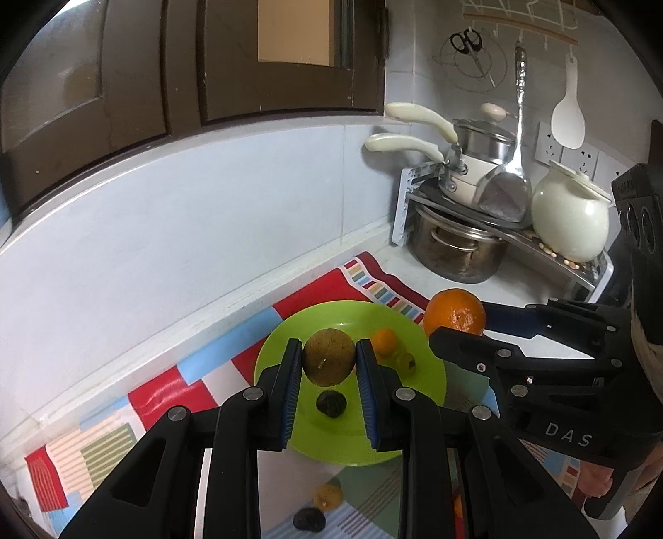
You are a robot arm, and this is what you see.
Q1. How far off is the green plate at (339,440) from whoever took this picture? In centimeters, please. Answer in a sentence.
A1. The estimated depth of the green plate at (339,440) from the camera is 21.8 cm.

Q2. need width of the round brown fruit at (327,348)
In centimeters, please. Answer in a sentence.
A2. The real width of the round brown fruit at (327,348) is roughly 2.4 cm.

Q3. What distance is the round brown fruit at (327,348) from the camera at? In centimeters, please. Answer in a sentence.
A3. The distance between the camera and the round brown fruit at (327,348) comes out to 11.1 cm.

